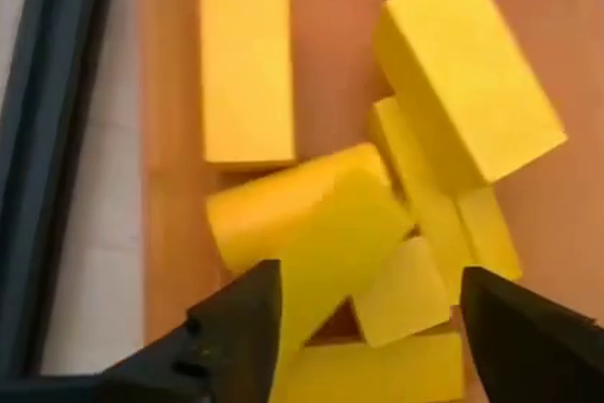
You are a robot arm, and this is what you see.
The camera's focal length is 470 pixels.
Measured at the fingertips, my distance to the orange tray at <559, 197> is 0.12m.
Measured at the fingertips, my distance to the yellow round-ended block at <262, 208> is 0.06m.
